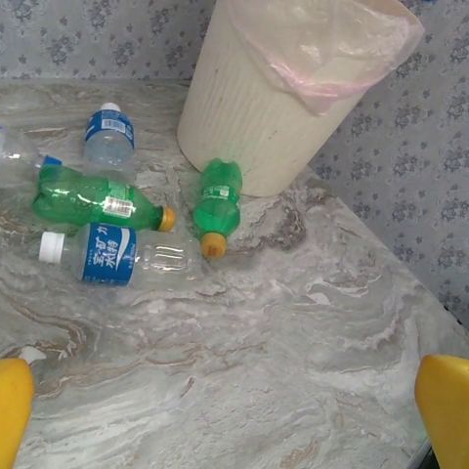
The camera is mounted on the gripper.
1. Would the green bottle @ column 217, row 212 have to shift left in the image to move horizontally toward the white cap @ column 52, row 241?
yes
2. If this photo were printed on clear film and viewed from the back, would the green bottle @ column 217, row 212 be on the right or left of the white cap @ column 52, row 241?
left
